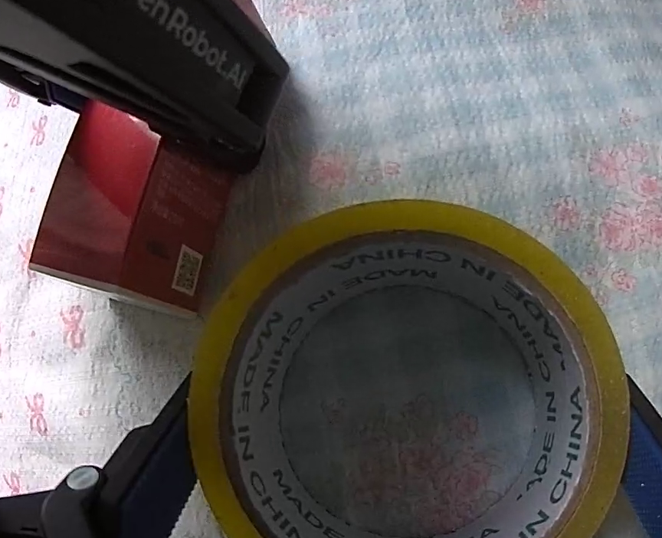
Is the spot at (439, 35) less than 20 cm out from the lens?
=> Yep
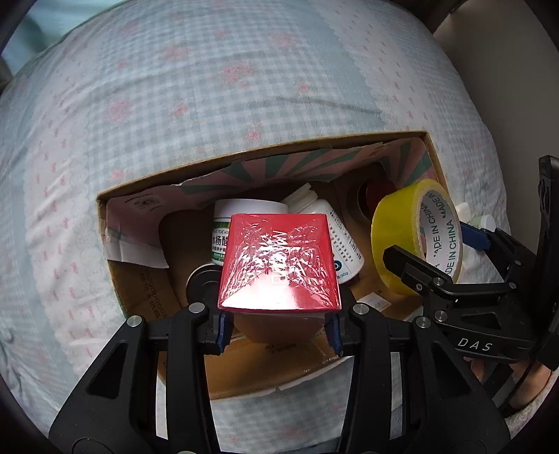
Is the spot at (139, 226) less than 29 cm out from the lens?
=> Yep
